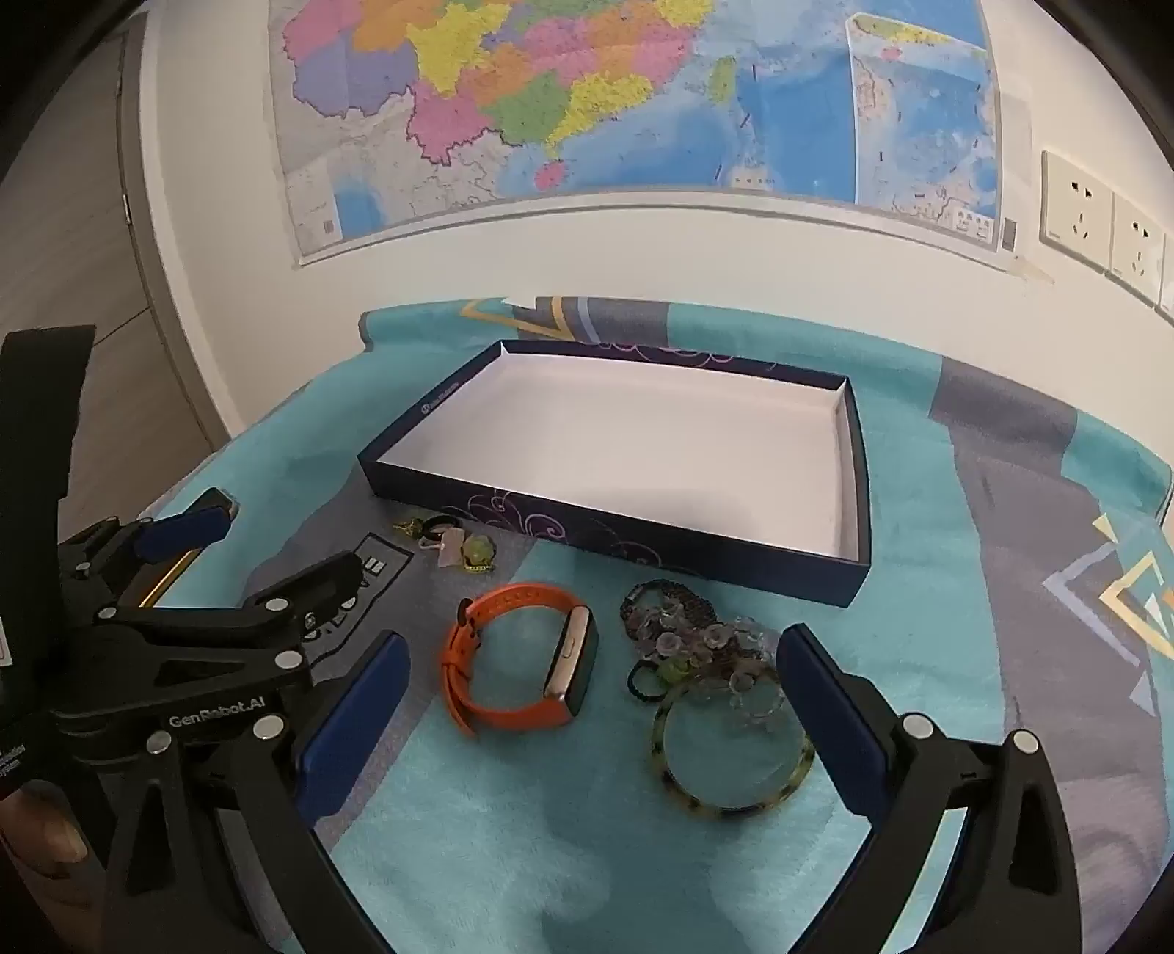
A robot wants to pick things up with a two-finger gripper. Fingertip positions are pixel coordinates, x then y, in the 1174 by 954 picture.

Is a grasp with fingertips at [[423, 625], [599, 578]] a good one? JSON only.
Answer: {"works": false, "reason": "slips"}

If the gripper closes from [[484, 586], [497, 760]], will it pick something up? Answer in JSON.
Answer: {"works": true}

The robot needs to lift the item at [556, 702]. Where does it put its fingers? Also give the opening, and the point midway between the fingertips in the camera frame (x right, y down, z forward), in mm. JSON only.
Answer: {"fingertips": [[424, 698], [614, 614]], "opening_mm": 90, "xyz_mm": [-29, 63, 180]}

